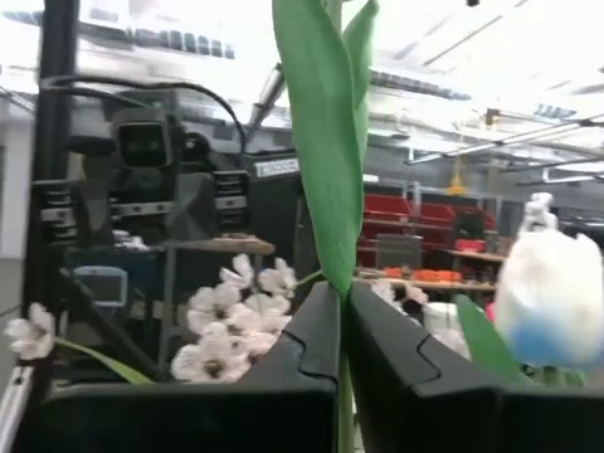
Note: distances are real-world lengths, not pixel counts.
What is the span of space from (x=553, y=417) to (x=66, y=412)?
4.2 cm

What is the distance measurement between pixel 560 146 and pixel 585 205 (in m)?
0.882

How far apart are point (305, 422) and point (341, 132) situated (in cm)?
7.6

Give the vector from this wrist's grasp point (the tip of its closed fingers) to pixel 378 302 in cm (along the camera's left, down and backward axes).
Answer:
(-0.6, -0.2, 1.7)

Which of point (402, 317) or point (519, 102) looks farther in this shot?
point (519, 102)

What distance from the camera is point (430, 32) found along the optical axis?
147.70 inches

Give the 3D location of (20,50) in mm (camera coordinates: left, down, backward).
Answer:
(2680, -1673, -3853)

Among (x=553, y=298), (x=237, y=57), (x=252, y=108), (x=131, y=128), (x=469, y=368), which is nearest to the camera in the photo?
(x=469, y=368)

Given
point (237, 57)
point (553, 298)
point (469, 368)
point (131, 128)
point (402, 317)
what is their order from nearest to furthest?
1. point (469, 368)
2. point (402, 317)
3. point (553, 298)
4. point (131, 128)
5. point (237, 57)

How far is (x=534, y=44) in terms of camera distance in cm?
376.8

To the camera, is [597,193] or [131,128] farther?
[597,193]

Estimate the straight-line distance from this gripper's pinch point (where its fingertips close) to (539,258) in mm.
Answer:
71

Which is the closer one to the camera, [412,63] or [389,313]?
[389,313]

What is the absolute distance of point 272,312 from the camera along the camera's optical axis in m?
0.254

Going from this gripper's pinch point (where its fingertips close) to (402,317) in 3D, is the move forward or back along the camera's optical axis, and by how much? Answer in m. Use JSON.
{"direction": "back", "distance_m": 0.025}

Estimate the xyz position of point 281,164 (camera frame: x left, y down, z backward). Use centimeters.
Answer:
(3.0, -9.1, -59.4)

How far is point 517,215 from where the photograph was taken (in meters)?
5.121

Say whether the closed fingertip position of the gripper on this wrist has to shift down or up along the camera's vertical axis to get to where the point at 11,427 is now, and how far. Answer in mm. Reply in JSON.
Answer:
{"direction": "down", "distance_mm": 224}

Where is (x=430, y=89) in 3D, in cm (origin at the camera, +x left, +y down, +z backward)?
(-140.0, -148.3, -439.7)

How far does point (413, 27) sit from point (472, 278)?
2347 millimetres

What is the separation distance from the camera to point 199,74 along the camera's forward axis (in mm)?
4077

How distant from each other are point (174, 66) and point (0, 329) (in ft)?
9.215

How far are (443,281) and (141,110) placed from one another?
3.329 meters

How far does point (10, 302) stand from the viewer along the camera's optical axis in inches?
156.31

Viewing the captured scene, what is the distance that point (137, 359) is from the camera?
565 millimetres

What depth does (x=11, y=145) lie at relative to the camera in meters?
4.664

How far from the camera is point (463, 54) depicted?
13.016ft
